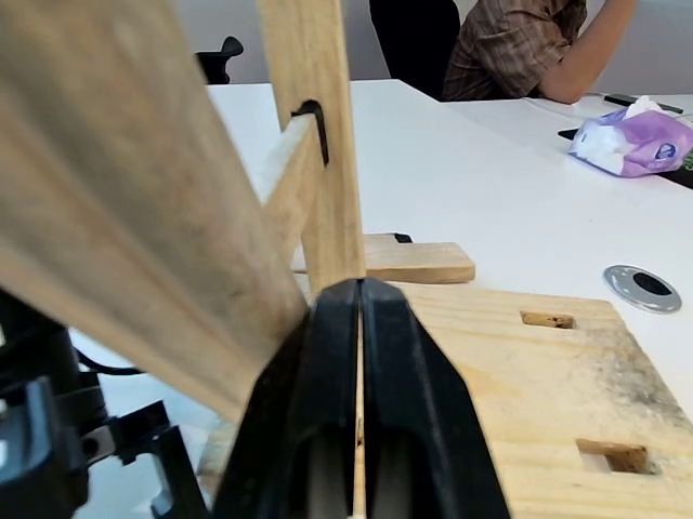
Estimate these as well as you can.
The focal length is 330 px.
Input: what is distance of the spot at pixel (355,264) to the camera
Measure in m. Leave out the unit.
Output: 0.149
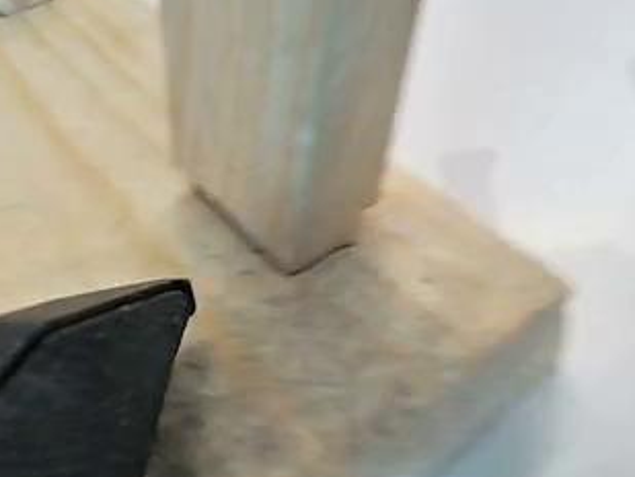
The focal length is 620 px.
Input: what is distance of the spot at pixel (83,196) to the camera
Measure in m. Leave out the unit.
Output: 0.138
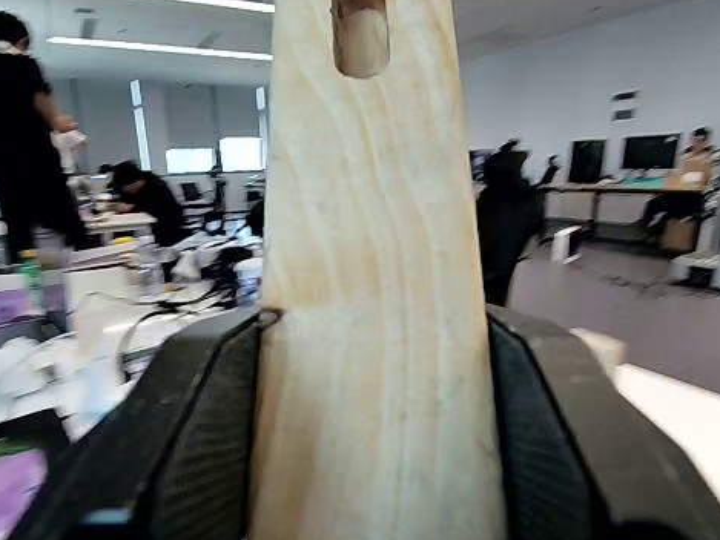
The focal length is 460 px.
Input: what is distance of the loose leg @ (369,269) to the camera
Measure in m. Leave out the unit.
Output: 0.086
